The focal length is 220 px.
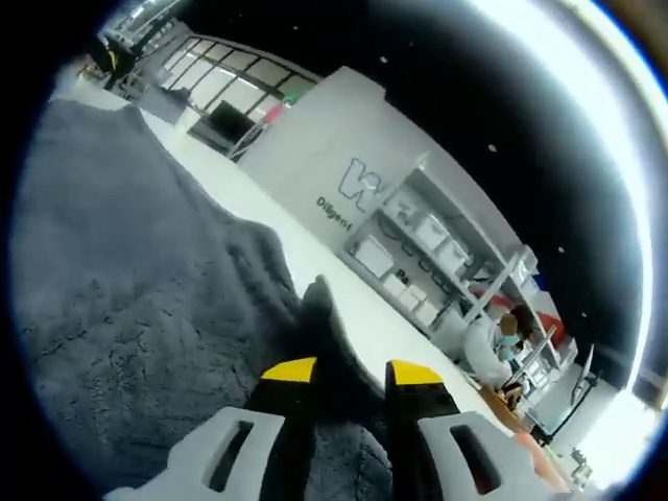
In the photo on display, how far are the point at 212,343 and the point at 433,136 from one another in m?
3.147

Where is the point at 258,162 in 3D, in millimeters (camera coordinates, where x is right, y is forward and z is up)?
(-1100, 2394, 1225)

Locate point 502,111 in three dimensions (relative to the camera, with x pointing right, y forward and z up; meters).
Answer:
(1.446, 1.306, 1.394)

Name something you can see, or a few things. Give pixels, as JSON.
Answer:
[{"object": "towel", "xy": [126, 271]}]

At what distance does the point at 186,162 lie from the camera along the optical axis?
33.8 centimetres

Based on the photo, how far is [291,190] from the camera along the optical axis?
2525mm

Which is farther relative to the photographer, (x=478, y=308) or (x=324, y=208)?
(x=324, y=208)

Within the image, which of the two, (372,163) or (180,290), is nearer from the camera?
(180,290)

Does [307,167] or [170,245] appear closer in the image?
[170,245]

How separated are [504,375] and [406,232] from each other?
146.6 cm

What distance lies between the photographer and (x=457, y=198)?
100.30 inches

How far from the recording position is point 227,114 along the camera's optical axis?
8.867 feet

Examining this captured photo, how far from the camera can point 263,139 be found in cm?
233.7

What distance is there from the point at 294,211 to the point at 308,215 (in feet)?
0.580

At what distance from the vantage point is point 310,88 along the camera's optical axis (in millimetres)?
2785

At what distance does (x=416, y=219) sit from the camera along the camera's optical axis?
80.90 inches

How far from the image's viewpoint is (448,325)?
4.460 ft

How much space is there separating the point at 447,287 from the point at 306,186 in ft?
7.157
